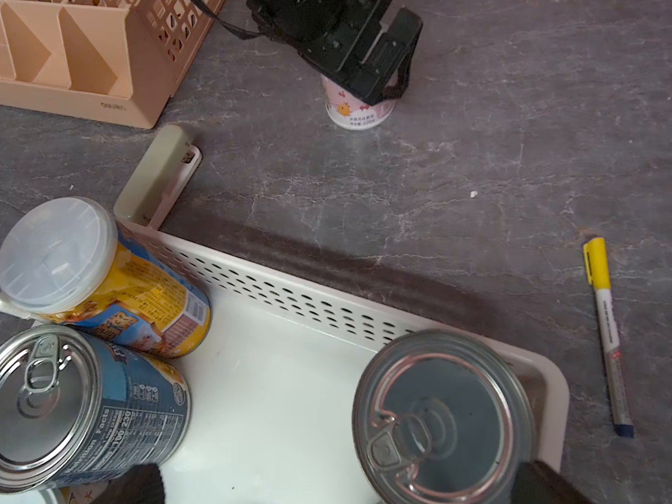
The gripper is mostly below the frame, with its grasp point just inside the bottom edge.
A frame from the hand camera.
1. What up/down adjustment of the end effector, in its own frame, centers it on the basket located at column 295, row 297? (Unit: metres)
Down 0.051 metres.
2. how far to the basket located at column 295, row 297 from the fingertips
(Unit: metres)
Approximately 0.185 metres.
